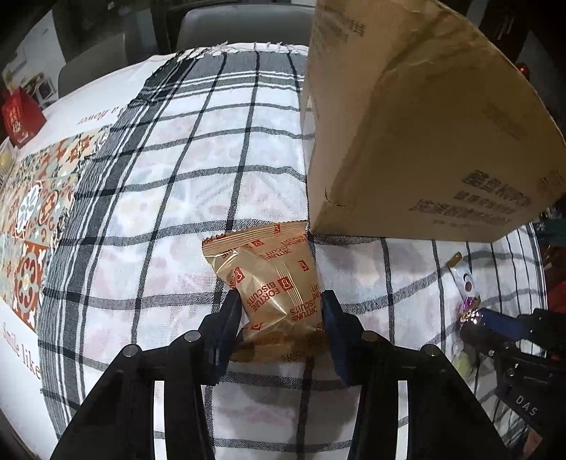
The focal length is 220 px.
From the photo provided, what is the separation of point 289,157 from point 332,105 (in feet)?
0.312

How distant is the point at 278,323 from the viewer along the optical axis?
9.5cm

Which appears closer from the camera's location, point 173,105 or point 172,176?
point 172,176

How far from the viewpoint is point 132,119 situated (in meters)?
0.208

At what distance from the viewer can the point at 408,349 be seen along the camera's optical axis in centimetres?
6.9

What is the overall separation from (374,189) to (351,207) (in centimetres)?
2.0

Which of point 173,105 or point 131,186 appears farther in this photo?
point 173,105

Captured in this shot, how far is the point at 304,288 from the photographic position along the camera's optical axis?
107mm

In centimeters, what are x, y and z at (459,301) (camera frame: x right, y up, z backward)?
(16.1, -5.5, -14.1)

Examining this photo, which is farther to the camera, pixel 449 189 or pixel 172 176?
pixel 172 176

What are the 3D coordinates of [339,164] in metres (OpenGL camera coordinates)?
(0.026, 0.034, -0.089)

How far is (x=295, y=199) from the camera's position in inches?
6.59

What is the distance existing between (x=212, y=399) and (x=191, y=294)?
73mm

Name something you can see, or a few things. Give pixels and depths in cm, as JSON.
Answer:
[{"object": "fortune biscuit packet", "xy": [269, 280], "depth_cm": 10.3}]

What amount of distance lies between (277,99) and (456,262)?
26.4 cm

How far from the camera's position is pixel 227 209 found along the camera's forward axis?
0.528 ft

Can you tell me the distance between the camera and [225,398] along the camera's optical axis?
109 mm

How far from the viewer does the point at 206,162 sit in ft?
0.586
